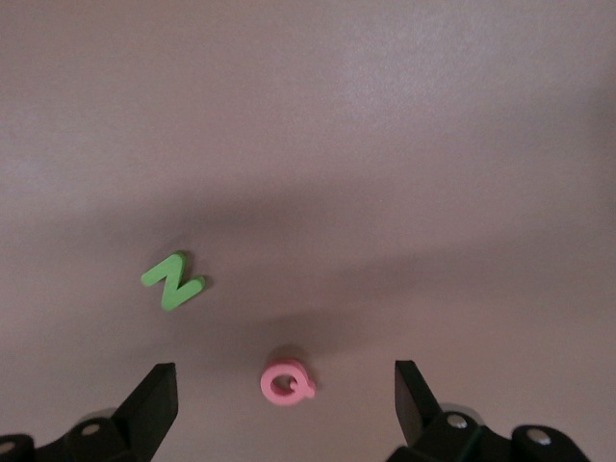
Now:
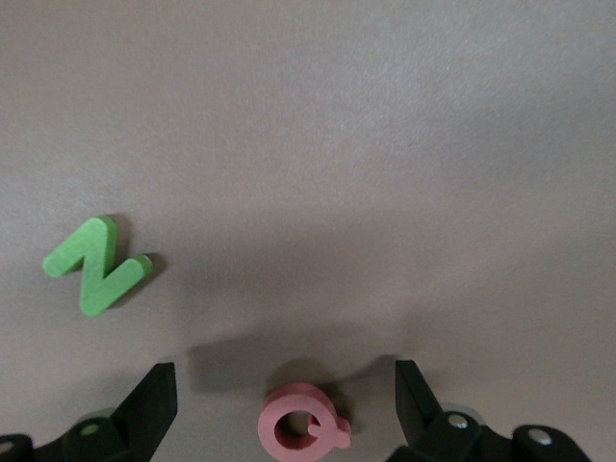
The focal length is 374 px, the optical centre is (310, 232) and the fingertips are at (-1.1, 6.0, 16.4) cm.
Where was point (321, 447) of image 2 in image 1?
[297, 396]
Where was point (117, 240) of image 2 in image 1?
[187, 266]
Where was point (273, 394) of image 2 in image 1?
[271, 362]
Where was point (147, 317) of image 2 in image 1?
[200, 312]
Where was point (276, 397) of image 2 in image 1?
[272, 365]
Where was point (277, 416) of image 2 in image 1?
[272, 376]
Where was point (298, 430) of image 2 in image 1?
[284, 385]
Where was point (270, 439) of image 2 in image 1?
[268, 389]
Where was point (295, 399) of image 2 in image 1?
[283, 367]
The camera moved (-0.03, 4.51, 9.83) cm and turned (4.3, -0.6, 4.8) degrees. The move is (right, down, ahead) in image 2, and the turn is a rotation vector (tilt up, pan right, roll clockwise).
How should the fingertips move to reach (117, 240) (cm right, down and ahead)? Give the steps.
Match in image 1: (187, 266)
Lens distortion: small
With the camera's turn undone = (187, 266) rotated by (-4.3, 0.6, -4.8) degrees = (195, 304)
Disparity in x = 195 - 117 = 78 px
Pixels from centre = 195 - 310 = -115 px
Depth = (focal length * move right - pixels from centre * move ahead) / disparity = (374 * (-0.03) - (-115) * 9.83) / 78 = (-11.22 - (-1130.45)) / 78 = 1119.23 / 78 = 14.3 cm
Right of the camera = (x - centre x) * depth / focal length = (117 - 310) * 14.3 / 374 = -7.4 cm
Down from the camera = (y - centre y) * depth / focal length = (240 - 232) * 14.3 / 374 = 0.3 cm
Offset = (right, down, depth) - fingertips = (-7.4, 0.3, 14.3) - (-1.1, 6.0, 16.4) = (-6.3, -5.7, -2.1) cm
Between the fingers? no
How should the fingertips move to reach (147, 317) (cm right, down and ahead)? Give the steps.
Match in image 1: (200, 312)
Lens distortion: small
With the camera's turn undone = (200, 312) rotated by (-4.3, 0.6, -4.8) degrees = (210, 351)
Disparity in x = 210 - 147 = 63 px
Pixels from centre = 210 - 310 = -100 px
Depth = (focal length * move right - pixels from centre * move ahead) / disparity = (374 * (-0.03) - (-100) * 9.83) / 63 = (-11.22 - (-983)) / 63 = 971.78 / 63 = 15.4 cm
Right of the camera = (x - centre x) * depth / focal length = (147 - 310) * 15.4 / 374 = -6.7 cm
Down from the camera = (y - centre y) * depth / focal length = (317 - 232) * 15.4 / 374 = 3.5 cm
Offset = (right, down, depth) - fingertips = (-6.7, 3.5, 15.4) - (-1.1, 6.0, 16.4) = (-5.6, -2.5, -1.0) cm
Between the fingers? no
